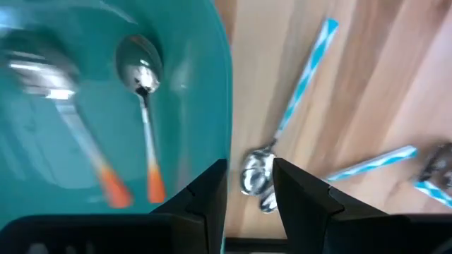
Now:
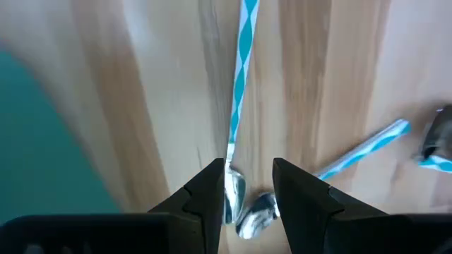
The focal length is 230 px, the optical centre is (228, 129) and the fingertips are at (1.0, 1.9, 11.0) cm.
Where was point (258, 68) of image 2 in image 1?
[318, 79]
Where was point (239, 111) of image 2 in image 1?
[294, 106]
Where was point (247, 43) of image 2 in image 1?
[317, 57]
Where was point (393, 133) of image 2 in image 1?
[401, 155]
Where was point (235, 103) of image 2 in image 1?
[294, 100]
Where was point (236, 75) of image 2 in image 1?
[302, 78]
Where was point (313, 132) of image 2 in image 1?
[340, 139]
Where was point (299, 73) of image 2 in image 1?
[345, 88]
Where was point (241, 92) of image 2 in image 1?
[301, 93]
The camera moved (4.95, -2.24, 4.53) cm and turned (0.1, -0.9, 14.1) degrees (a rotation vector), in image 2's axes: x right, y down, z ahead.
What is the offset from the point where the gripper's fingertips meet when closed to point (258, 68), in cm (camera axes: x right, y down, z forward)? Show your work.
Same point in image 1: (318, 79)
Lens distortion: small
Corrected for the turn = (318, 79) rotated by (-0.1, 0.9, -14.1) degrees = (307, 58)
Shift in x = 307 - 258 = 49 px
Pixels from centre = 307 - 228 = 79 px
Depth = (focal length * move right - pixels from centre * move ahead) / shift = (230 * 4.95 - 79 * 4.53) / 49 = (1138.5 - 357.87) / 49 = 780.63 / 49 = 15.9 cm
Right of the camera = (x - centre x) * depth / focal length = (258 - 228) * 15.9 / 230 = 2.1 cm
Down from the camera = (y - centre y) * depth / focal length = (68 - 129) * 15.9 / 230 = -4.2 cm
Offset = (right, down, depth) - fingertips = (2.1, -4.2, 15.9) - (1.0, 1.9, 11.0) = (1.1, -6.1, 4.9) cm
Between the fingers? no
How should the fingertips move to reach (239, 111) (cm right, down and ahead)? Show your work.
Same point in image 1: (294, 106)
Lens distortion: small
Corrected for the turn = (294, 106) rotated by (-0.1, 0.9, -14.1) degrees = (290, 90)
Shift in x = 290 - 239 = 51 px
Pixels from centre = 290 - 228 = 62 px
Depth = (focal length * move right - pixels from centre * move ahead) / shift = (230 * 4.95 - 62 * 4.53) / 51 = (1138.5 - 280.86) / 51 = 857.64 / 51 = 16.8 cm
Right of the camera = (x - centre x) * depth / focal length = (239 - 228) * 16.8 / 230 = 0.8 cm
Down from the camera = (y - centre y) * depth / focal length = (111 - 129) * 16.8 / 230 = -1.3 cm
Offset = (right, down, depth) - fingertips = (0.8, -1.3, 16.8) - (1.0, 1.9, 11.0) = (-0.2, -3.2, 5.8) cm
Between the fingers? no
